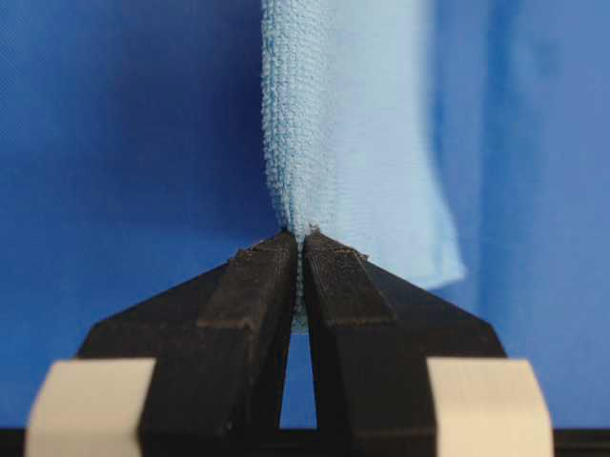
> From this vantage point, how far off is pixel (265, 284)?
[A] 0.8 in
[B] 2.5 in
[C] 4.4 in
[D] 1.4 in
C
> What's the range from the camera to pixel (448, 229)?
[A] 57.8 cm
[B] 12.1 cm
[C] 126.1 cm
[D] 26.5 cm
D
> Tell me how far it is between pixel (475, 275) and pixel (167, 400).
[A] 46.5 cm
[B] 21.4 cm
B
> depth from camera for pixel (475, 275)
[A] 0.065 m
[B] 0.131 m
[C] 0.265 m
C
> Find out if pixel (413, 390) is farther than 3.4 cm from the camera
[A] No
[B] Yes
B
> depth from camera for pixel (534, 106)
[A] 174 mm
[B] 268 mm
B
